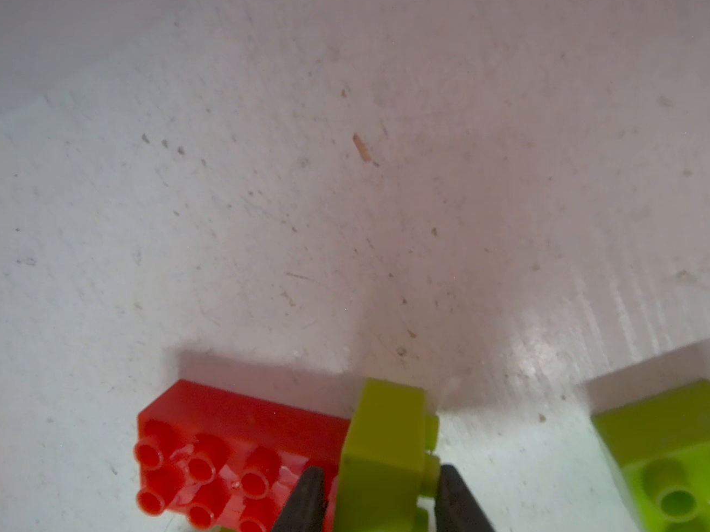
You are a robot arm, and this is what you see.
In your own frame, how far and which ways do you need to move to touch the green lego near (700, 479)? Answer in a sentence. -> The move is 8 cm to the right, 1 cm up and 1 cm back.
